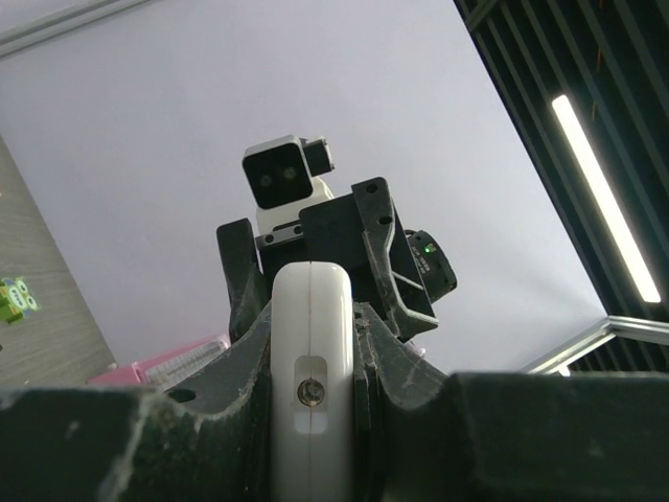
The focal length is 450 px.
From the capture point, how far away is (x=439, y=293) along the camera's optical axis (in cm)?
35.3

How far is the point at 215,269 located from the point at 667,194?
2.193m

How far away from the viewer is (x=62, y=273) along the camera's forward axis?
745mm

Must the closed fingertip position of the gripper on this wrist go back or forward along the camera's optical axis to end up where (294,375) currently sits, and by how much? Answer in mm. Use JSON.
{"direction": "back", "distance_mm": 64}

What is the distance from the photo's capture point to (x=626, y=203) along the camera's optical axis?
2.285 metres

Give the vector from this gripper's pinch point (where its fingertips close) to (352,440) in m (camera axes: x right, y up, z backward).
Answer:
(0.008, -0.016, 0.067)

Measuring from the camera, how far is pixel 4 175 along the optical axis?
2.335 feet

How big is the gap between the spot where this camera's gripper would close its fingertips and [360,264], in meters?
0.129

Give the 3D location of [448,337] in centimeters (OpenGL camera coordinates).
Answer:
(23.6, -17.8, -93.1)

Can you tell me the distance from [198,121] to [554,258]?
2.610 ft

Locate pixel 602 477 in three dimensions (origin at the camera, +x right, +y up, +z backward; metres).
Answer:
(0.018, -0.015, -0.030)

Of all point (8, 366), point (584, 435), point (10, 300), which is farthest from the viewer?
point (10, 300)

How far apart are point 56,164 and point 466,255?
814 mm

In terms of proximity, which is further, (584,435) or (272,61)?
(272,61)

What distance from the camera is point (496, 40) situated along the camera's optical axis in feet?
8.623

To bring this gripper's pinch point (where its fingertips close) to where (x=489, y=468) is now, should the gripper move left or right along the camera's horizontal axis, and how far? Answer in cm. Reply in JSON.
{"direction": "right", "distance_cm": 1.7}

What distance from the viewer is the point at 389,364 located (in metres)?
0.090

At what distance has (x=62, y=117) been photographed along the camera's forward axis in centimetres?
82.7

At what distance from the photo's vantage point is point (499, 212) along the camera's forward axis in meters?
0.964

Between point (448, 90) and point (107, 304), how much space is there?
31.60 inches

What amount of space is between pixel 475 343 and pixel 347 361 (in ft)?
3.007

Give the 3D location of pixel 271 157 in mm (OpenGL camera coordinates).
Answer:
(-42, 63, -302)

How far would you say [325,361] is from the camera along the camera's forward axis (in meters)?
0.086

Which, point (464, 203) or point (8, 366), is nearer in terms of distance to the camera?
point (8, 366)

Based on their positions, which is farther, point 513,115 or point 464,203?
point 513,115

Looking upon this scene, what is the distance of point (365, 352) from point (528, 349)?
3.182ft

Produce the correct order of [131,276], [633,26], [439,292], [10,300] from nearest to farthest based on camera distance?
[439,292] → [10,300] → [131,276] → [633,26]
